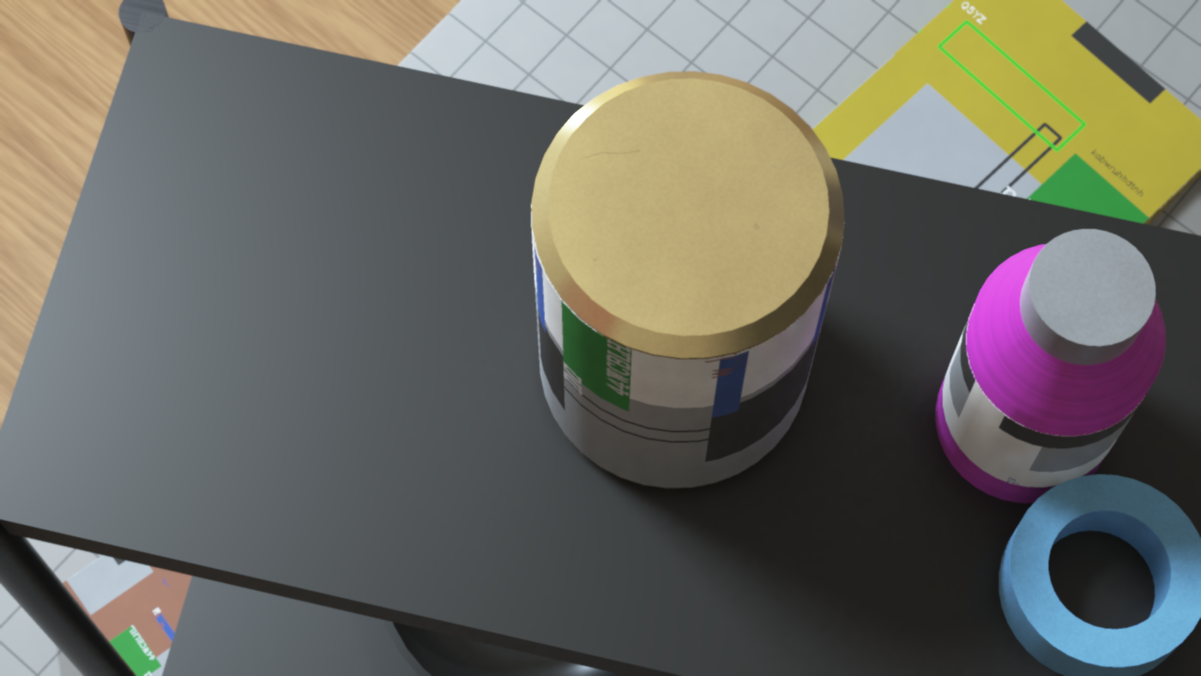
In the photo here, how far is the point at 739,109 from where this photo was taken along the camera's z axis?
56.9 centimetres

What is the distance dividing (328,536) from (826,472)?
0.447 feet

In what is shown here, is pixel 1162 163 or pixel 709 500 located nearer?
pixel 709 500

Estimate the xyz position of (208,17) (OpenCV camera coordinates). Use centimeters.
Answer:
(-33.1, -27.0, 201.6)

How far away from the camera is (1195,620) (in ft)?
2.029

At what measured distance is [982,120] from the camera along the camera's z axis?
4.259ft

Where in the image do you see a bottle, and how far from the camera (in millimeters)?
(1051, 365), 576 millimeters

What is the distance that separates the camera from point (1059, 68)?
1309mm

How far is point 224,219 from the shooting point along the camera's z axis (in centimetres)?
67.8

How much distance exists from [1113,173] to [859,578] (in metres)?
0.695

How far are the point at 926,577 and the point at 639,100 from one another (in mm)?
161

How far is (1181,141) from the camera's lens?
129.4 centimetres

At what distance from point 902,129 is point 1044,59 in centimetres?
9.1

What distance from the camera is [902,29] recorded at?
133.7 centimetres

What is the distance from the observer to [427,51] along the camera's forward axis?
1.331 meters

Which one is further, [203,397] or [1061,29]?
[1061,29]

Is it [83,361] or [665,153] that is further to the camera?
[83,361]

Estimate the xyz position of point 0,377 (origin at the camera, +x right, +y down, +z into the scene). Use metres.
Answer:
(-0.478, 0.031, 1.902)
